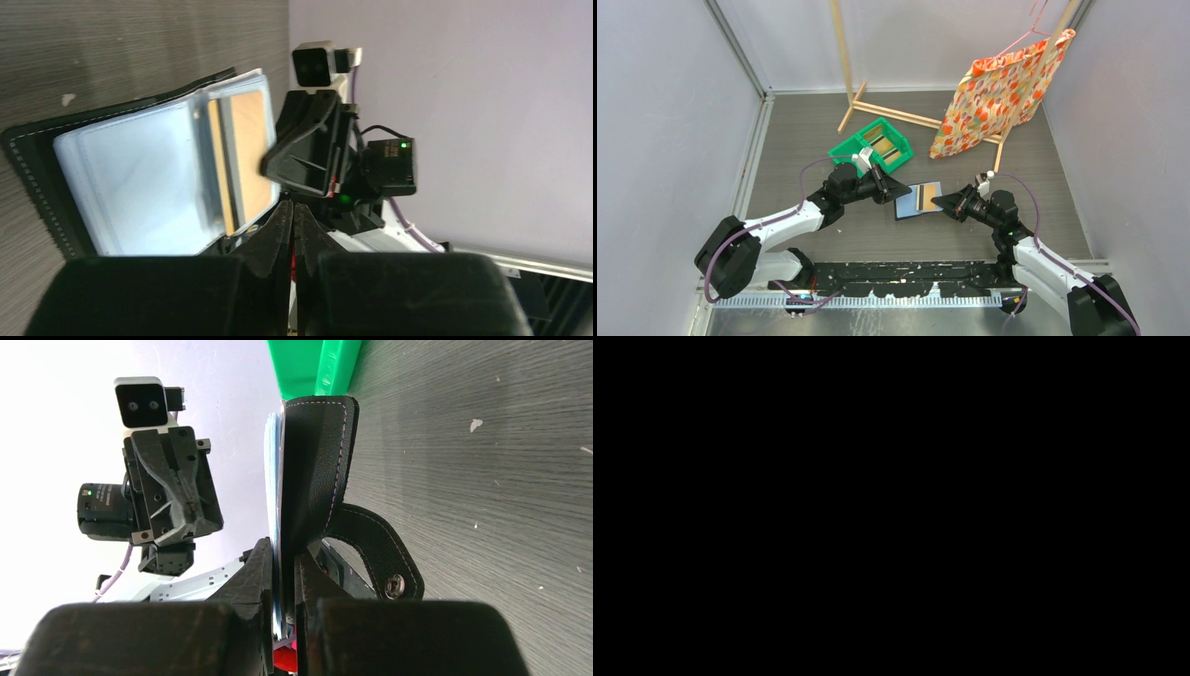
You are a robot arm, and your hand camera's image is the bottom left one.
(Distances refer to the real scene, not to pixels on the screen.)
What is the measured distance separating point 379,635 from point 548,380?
0.165 metres

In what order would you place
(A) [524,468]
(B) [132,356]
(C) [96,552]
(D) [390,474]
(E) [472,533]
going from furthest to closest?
1. (C) [96,552]
2. (B) [132,356]
3. (D) [390,474]
4. (E) [472,533]
5. (A) [524,468]

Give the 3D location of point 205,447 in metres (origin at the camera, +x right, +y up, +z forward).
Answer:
(-0.083, 0.062, 0.290)

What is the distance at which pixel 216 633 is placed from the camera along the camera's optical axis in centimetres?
3.2

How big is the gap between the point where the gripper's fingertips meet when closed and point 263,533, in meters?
0.714

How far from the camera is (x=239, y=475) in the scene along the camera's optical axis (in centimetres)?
80.6

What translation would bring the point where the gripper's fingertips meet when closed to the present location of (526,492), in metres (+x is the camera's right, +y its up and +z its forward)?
(0.123, 0.028, 0.004)

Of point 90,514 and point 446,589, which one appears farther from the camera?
point 90,514

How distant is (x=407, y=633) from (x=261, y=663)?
3.9cm

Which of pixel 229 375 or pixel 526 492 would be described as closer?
pixel 526 492

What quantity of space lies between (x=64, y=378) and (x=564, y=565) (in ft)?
2.966

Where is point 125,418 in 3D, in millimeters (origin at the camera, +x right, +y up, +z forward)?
(-154, 87, 277)

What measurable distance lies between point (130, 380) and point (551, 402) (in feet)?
0.992

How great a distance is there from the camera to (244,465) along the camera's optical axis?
0.803 metres

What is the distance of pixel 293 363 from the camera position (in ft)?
1.269

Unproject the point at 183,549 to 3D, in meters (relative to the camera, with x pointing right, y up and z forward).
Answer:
(-0.138, -0.047, 0.381)

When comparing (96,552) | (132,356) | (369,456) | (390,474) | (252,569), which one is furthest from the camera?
(96,552)

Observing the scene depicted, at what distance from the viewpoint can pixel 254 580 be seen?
93 millimetres

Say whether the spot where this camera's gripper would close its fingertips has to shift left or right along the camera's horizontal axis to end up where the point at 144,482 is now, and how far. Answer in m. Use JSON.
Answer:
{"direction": "left", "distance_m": 0.124}

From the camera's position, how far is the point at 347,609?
0.111 feet

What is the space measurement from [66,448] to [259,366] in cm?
50.6

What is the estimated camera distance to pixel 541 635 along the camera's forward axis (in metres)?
0.157

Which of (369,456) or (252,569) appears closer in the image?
(252,569)

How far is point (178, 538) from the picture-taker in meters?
0.240

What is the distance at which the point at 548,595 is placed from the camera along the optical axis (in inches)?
5.89

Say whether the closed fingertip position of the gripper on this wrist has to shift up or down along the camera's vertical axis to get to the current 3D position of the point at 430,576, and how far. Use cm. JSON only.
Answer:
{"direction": "down", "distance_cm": 3.5}

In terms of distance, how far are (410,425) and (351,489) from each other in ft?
0.527
